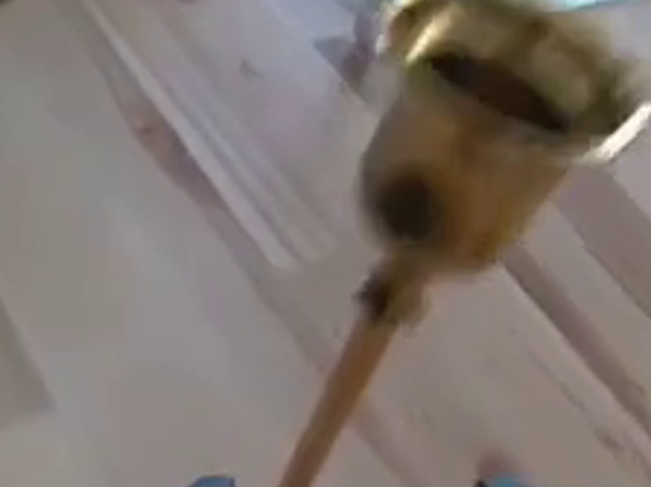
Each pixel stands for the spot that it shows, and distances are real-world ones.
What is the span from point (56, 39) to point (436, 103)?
12.73 inches

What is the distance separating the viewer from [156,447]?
0.282m

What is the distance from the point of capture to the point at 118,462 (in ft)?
0.902

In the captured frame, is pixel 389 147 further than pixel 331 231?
No

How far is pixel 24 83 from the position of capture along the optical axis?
376 millimetres

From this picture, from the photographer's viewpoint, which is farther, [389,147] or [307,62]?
[307,62]

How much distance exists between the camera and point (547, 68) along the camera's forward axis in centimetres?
11.8

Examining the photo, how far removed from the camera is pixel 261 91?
41.1 centimetres

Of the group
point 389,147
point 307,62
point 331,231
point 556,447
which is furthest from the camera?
point 307,62

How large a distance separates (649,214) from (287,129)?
0.538 ft

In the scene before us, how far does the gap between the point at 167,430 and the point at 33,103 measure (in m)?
0.152

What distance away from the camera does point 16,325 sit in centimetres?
29.8

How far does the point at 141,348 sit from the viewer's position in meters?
0.305

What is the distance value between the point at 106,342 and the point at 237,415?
0.049 metres

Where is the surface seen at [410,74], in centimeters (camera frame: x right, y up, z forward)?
(0.9, 1.9, 11.1)

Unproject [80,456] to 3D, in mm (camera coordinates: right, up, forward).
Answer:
(-73, -64, 273)

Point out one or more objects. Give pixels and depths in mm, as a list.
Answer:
- brass holder [436, 237]: 119 mm

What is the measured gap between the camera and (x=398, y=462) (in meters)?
0.302
